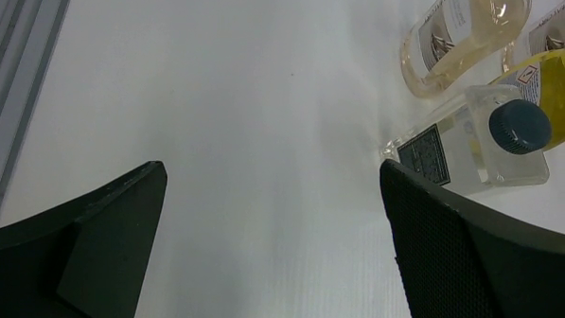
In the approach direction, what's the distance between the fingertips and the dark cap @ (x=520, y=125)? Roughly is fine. About 3 in
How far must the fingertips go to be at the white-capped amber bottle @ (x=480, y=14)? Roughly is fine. About 11 in
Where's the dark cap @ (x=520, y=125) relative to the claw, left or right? Right
